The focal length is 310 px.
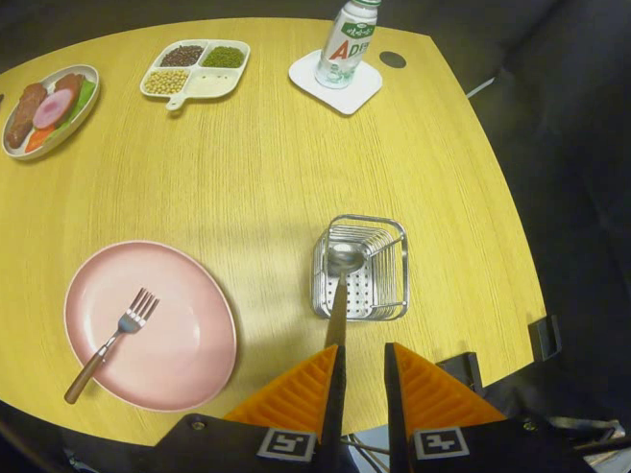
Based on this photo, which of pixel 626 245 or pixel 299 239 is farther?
pixel 626 245

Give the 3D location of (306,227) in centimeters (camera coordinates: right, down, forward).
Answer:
(-1.1, -1.2, 38.1)

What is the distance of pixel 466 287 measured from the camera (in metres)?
0.398

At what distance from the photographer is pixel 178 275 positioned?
0.317 meters

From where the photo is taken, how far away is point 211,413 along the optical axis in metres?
0.284

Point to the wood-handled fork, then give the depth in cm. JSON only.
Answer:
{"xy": [117, 338], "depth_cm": 28.4}

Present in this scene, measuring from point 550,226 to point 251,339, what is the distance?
2.741 ft

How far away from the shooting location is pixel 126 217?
0.337 m

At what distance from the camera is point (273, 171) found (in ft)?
1.300

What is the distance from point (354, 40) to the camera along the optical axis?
357 mm

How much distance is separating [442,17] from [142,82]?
25.98 inches

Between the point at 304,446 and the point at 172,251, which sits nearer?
the point at 304,446

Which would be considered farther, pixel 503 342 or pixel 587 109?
pixel 587 109

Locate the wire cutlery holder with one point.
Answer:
[368, 273]

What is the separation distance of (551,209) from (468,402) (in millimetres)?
861

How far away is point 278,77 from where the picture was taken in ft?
1.483

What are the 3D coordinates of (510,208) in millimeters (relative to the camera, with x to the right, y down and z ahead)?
(335, -55, 468)

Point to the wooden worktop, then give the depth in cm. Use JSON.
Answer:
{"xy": [285, 157], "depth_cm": 40.6}

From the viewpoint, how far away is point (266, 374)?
0.314 metres

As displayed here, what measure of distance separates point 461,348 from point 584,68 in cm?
77.0
